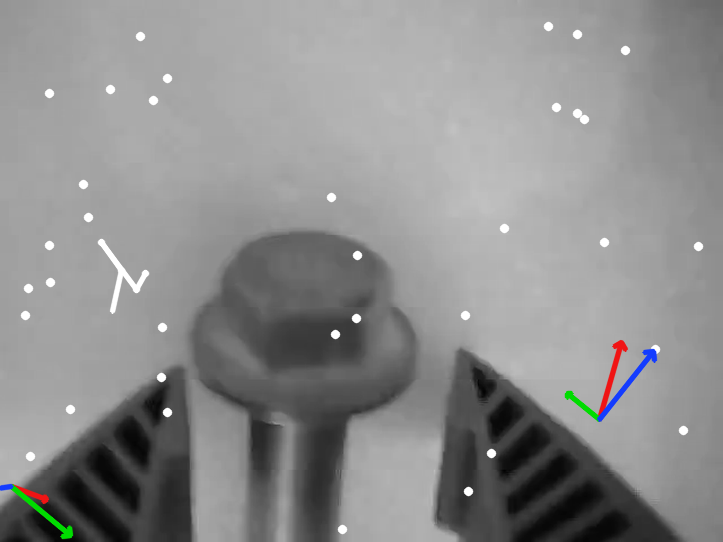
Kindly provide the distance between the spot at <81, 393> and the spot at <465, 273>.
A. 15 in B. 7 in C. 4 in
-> C. 4 in
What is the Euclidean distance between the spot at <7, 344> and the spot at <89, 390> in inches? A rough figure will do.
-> 1 in
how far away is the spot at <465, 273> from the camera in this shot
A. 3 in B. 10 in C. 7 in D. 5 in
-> D. 5 in
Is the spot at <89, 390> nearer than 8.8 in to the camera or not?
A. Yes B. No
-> A. Yes
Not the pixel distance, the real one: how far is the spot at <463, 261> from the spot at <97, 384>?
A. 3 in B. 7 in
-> A. 3 in
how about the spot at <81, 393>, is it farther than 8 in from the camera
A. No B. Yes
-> A. No
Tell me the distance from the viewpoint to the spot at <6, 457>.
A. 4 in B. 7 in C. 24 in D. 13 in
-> A. 4 in
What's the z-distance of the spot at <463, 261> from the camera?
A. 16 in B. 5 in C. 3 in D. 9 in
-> B. 5 in
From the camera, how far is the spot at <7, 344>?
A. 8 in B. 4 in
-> B. 4 in
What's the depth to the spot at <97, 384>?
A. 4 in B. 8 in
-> A. 4 in
